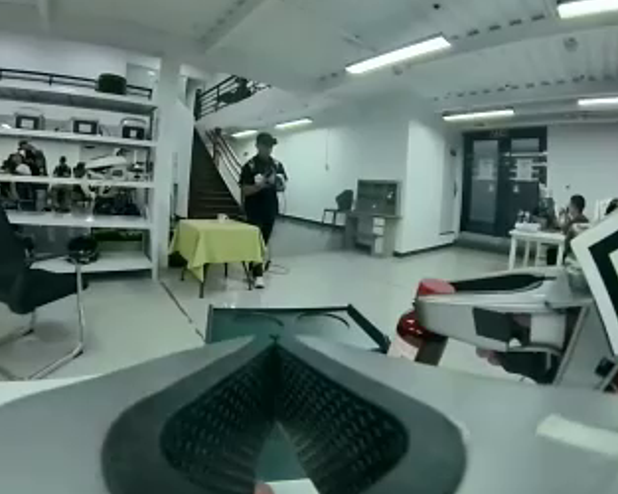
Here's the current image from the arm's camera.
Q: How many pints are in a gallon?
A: There are eight pints in a gallon.
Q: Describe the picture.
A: A wide view past a gripper's dark fingers shows a bright white room where a person in dark clothes and a cap stands by a cloth-covered table, with shelves on the left and more people seated on the right.
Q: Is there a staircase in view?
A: Yes, there is a dark staircase at the back of the room.
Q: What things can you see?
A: I can see shelves, a black chair, a table with a yellow-green cloth, a staircase, people, ceiling lights, dark doors and the gripper's dark fingers.
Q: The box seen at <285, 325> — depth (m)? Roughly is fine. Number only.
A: 0.4
